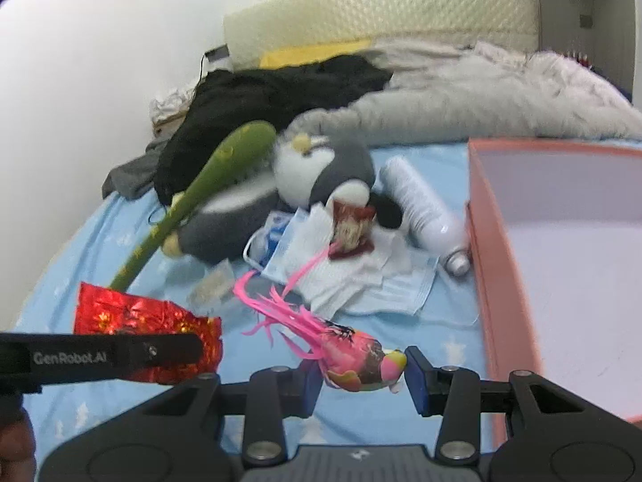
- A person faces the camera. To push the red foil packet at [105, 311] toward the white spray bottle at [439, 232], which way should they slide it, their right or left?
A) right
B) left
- B
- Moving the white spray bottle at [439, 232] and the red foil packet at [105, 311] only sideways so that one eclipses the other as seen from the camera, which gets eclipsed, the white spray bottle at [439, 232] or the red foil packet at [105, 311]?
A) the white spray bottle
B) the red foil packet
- A
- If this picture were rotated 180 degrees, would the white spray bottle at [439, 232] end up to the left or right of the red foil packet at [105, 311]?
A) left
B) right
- A
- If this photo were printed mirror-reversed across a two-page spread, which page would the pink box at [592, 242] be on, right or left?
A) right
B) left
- B
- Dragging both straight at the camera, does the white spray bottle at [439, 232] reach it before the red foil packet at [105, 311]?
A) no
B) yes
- A
